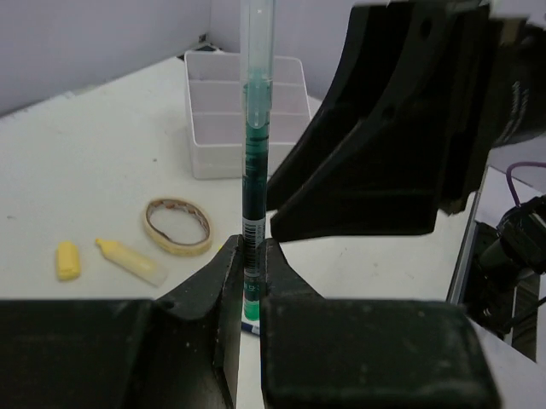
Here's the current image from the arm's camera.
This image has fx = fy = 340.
> the depth at the spot at (268, 204)? Measure in centimeters. Roughly is fine.
20
> Out of the spot at (513, 95) and the spot at (466, 221), which is closer in?
spot at (513, 95)
> how far between the spot at (268, 204) and the spot at (26, 83)
Measure in centimeters. Roughly is fine.
59
> I need to know: is the spot at (66, 240) over 57 centimetres from the camera? Answer yes or no.
no
> How much distance separates the camera from the spot at (473, 270)? Measure in centimeters. Roughly is fine.
50
